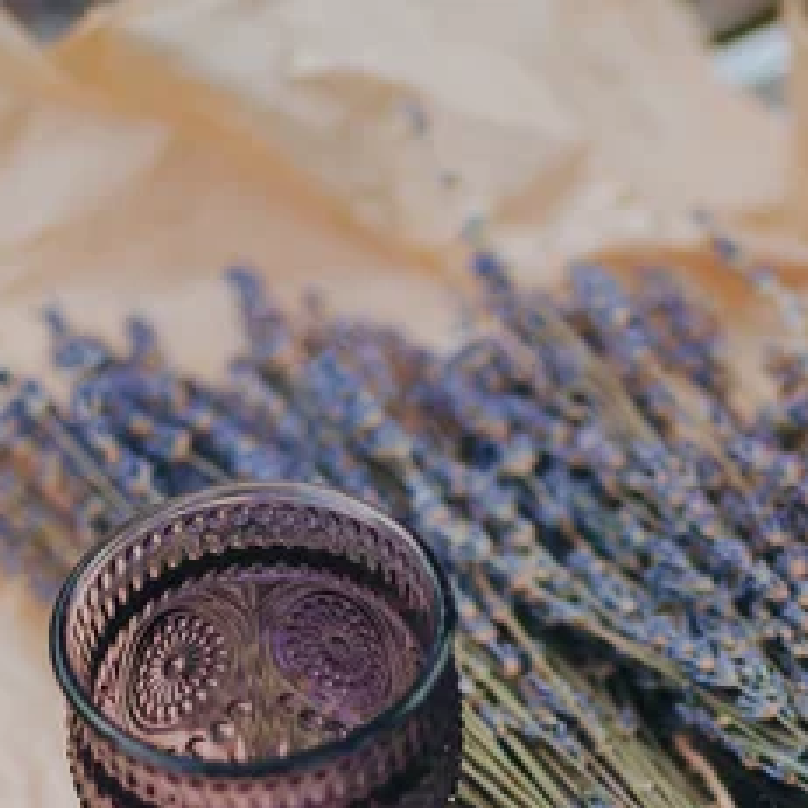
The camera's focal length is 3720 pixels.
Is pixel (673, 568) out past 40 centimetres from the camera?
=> yep
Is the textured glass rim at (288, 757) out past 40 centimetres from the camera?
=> yep
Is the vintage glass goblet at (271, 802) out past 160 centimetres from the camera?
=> nope
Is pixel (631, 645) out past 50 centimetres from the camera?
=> yep
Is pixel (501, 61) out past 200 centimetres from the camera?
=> nope
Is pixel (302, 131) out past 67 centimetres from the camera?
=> yep
